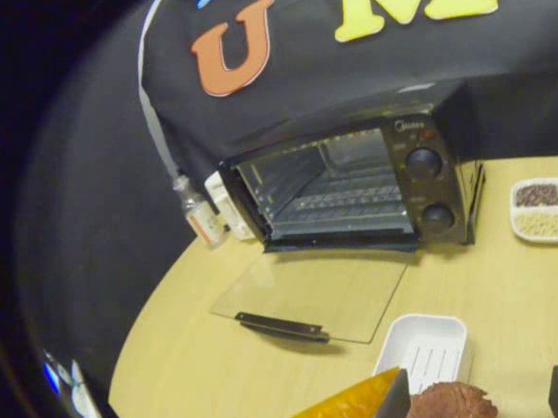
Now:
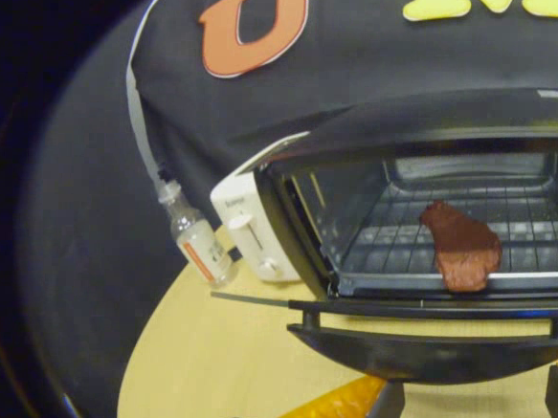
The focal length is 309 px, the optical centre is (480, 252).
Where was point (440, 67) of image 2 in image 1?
[368, 75]
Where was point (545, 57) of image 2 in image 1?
[448, 53]
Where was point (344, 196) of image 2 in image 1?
[278, 176]
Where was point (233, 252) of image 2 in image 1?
[228, 225]
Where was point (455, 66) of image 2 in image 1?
[378, 72]
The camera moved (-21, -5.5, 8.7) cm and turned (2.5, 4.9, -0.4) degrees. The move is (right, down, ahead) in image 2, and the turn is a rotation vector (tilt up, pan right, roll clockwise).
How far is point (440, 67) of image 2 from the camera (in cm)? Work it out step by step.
Same point in image 1: (368, 75)
Lens distortion: too large to triangulate
Estimated depth ~ 41.9 cm
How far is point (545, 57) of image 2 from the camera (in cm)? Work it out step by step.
Same point in image 1: (448, 53)
Lens distortion: too large to triangulate
Estimated depth ~ 41.0 cm
